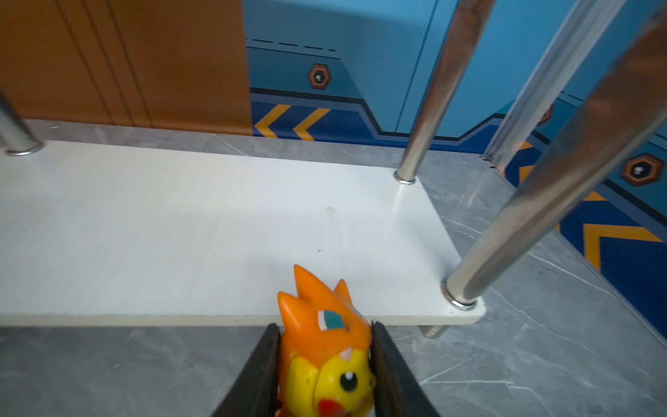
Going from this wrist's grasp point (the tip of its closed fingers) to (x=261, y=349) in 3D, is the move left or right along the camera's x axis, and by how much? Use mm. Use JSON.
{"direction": "left", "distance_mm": 19}

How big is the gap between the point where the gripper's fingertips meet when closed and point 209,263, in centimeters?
14.2

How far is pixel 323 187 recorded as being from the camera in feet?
0.941

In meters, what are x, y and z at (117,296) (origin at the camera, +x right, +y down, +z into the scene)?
(-0.152, 0.065, 0.171)

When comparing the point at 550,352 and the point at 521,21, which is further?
the point at 521,21

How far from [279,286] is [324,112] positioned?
39.6cm

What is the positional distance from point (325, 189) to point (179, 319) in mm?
182

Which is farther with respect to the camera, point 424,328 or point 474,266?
point 424,328

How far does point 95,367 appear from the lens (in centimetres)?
19.2

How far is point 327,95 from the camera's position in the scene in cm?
48.0

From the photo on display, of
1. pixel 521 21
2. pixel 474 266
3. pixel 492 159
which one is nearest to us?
pixel 474 266

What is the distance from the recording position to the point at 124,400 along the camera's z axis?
0.180m

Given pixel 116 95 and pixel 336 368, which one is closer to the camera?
pixel 336 368

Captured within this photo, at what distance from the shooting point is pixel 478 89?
1.637ft

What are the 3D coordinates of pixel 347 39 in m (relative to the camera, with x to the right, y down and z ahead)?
(0.040, -0.273, 0.421)

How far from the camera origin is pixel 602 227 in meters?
0.395

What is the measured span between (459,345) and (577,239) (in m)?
0.381

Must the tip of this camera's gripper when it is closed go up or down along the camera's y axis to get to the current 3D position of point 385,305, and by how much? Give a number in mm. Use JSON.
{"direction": "down", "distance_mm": 30}

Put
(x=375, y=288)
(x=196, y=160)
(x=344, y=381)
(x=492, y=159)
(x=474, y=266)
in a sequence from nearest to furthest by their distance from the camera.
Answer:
(x=344, y=381)
(x=474, y=266)
(x=375, y=288)
(x=196, y=160)
(x=492, y=159)

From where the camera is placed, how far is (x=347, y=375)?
6.9 centimetres

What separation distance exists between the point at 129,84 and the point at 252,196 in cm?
39.0

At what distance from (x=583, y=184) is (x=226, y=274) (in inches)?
9.35

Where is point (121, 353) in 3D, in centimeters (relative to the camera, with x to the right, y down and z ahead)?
(-17.5, 12.3, 20.1)

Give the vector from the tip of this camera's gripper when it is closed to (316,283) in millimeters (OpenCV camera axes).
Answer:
(-3, -19, 2)

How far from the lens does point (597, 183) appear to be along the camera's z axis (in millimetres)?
122

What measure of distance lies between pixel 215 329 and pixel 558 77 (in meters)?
0.696

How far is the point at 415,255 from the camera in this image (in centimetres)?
23.2
